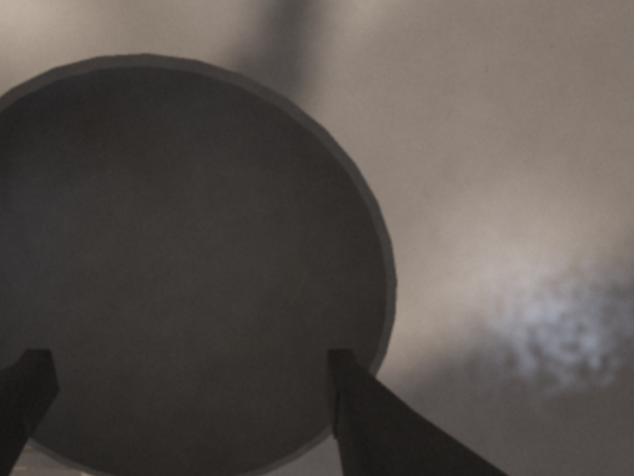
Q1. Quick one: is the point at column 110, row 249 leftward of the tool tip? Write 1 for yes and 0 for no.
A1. 1

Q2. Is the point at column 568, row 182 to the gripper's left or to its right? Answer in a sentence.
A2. In the photo, the point at column 568, row 182 is found to the right of the gripper.

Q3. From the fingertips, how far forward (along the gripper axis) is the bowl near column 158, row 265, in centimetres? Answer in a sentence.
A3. In the pointing direction, the distance still to close between the jaws and the bowl near column 158, row 265 is 6.4 cm.

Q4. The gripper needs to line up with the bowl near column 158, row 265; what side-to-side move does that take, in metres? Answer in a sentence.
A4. Taken left-right from the claw, the bowl near column 158, row 265 is located 0.022 m left.

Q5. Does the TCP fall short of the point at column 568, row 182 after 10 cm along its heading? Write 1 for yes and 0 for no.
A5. 0

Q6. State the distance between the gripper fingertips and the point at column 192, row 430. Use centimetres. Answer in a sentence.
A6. The gap between the jaw tips and the point at column 192, row 430 is about 7.5 cm.

